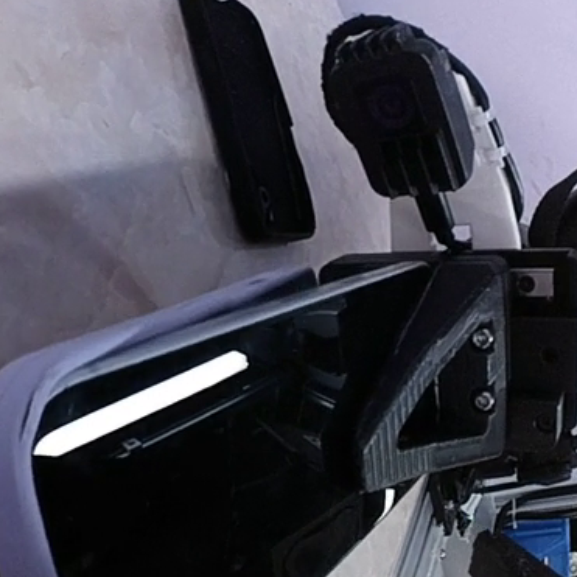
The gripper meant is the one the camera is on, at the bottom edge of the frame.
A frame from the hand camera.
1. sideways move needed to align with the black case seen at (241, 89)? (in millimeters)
right by 6
